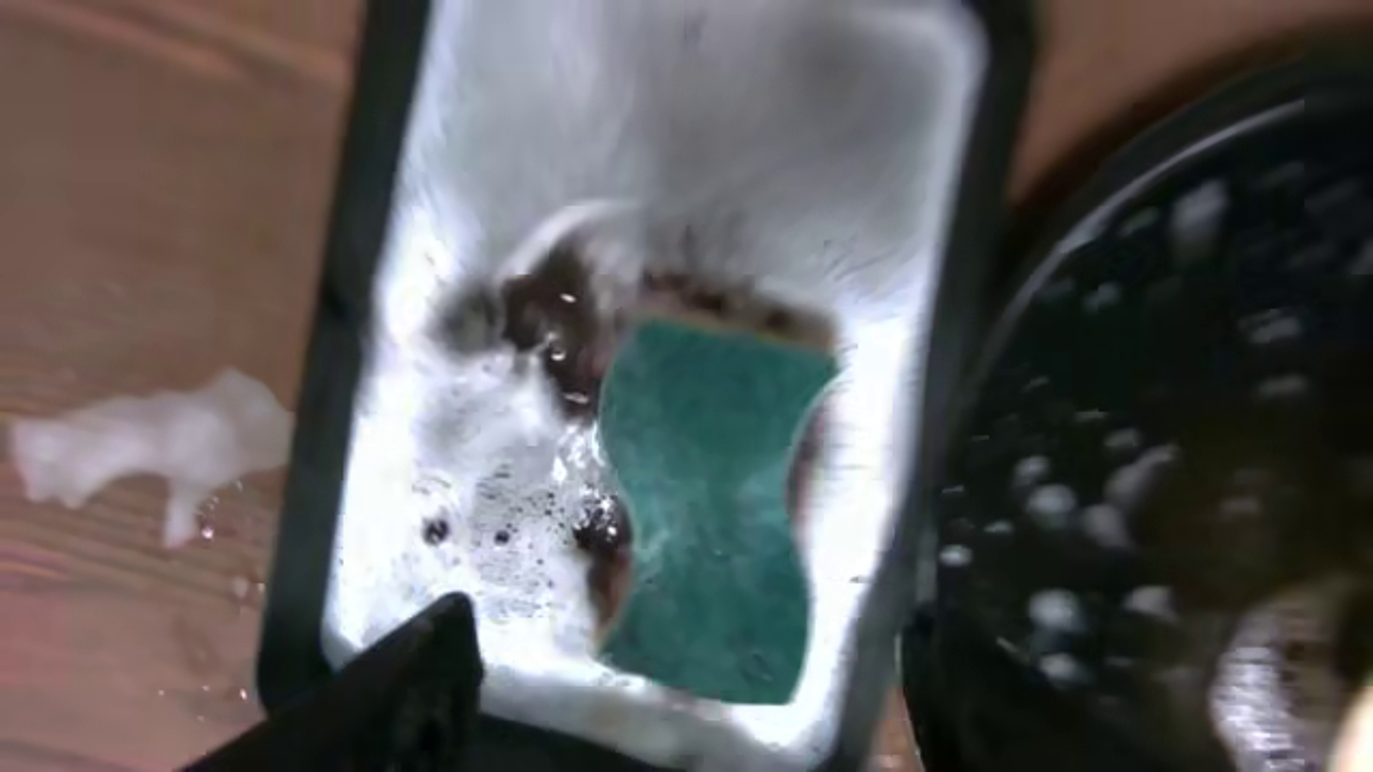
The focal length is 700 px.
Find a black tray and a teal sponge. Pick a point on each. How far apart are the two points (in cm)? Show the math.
Black tray: pixel (1161, 429), depth ≈ 24.1 cm
Teal sponge: pixel (709, 505), depth ≈ 22.1 cm
Difference across the image ≈ 16.0 cm
Depth difference = 24.1 − 22.1 = 2.0 cm
Distance = √(difference across the image² + depth difference²) = √(16.0² + 2.0²) = 16.1 cm
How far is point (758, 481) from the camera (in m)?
0.221
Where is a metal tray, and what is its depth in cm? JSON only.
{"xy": [902, 129], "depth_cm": 22.2}
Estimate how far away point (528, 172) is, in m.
0.223
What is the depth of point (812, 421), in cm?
22.6
